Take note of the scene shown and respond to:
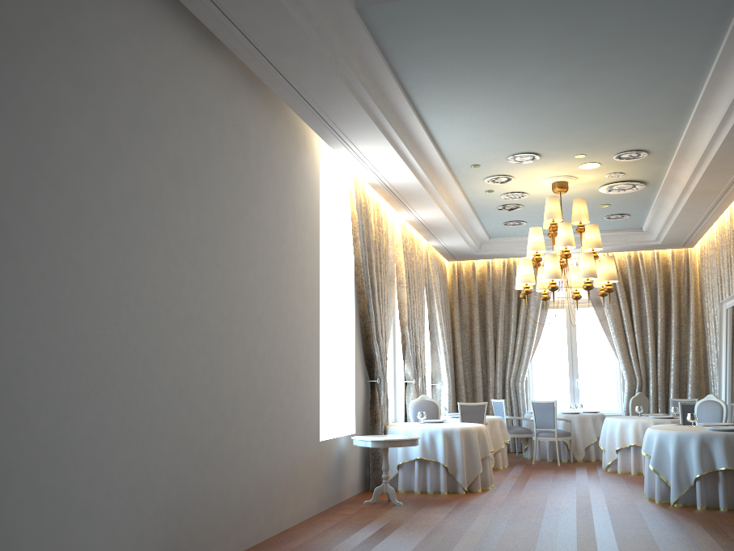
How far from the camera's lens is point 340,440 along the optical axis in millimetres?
8666

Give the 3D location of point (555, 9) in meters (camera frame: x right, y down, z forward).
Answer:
(1.50, -2.11, 5.73)

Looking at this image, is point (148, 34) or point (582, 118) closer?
point (148, 34)

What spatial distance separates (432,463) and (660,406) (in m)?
6.89

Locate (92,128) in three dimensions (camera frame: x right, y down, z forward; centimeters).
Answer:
(-168, -90, 438)

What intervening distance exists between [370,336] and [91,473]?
5736 millimetres

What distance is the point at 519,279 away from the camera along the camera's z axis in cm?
1009

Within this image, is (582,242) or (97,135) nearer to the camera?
(97,135)

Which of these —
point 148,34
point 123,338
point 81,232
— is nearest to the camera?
point 81,232

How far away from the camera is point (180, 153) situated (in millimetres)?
5384

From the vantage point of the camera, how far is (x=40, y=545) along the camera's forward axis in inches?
148

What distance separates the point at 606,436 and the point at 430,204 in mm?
4727

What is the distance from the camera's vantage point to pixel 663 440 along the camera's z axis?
8424 mm

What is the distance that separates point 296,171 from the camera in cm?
770

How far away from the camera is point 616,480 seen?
10400 millimetres

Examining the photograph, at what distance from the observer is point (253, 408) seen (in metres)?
6.37

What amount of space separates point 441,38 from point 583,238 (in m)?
5.20

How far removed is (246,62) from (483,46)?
6.82 ft

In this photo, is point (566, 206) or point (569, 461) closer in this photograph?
point (566, 206)

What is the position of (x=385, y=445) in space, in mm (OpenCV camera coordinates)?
(214, 1949, 8239)

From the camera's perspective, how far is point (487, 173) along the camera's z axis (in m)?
10.2

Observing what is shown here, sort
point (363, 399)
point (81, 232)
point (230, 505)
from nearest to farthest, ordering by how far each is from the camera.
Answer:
1. point (81, 232)
2. point (230, 505)
3. point (363, 399)

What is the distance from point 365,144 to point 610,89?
8.66 ft
